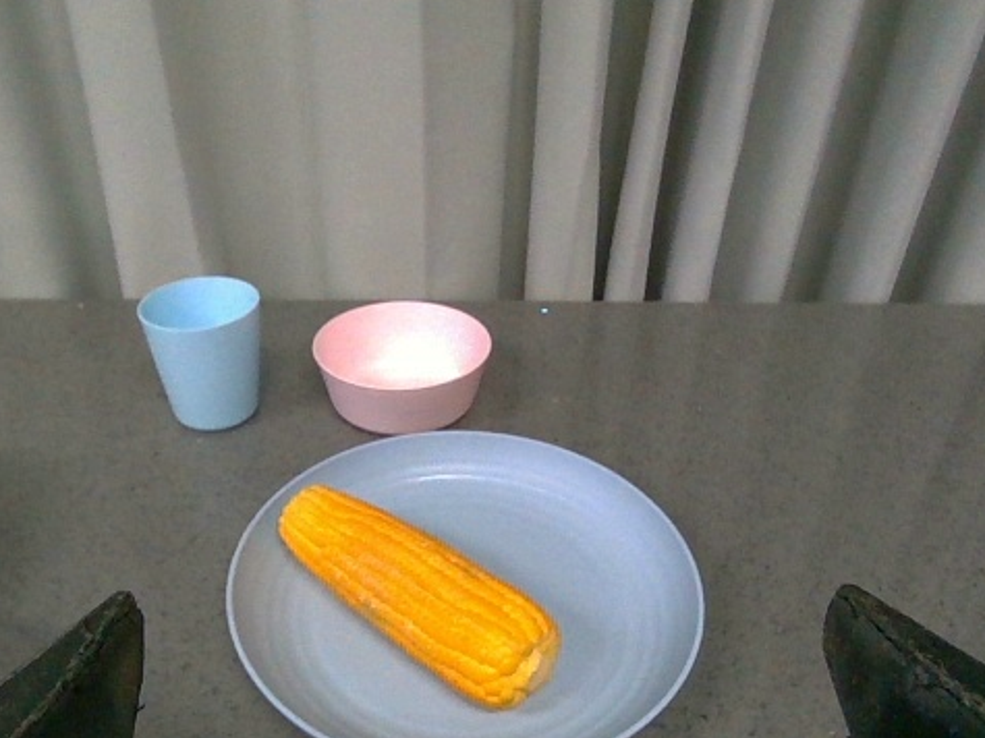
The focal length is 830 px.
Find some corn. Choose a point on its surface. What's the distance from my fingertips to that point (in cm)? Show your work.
Where the fingertips would meet: at (478, 612), depth ~ 10.0 cm
Corn: at (434, 602), depth ~ 36.3 cm
Forward = object depth - fingertip depth = 36.3 - 10.0 = 26.3 cm
Right of the fingertips ~ 0.1 cm
Down from the fingertips ~ 5.5 cm
Straight-line distance = sqrt(forward**2 + right**2 + down**2) = sqrt(26.3**2 + 0.1**2 + 5.5**2) = 26.9 cm
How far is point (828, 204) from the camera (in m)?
0.698
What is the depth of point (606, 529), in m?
0.450
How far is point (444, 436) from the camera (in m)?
0.499
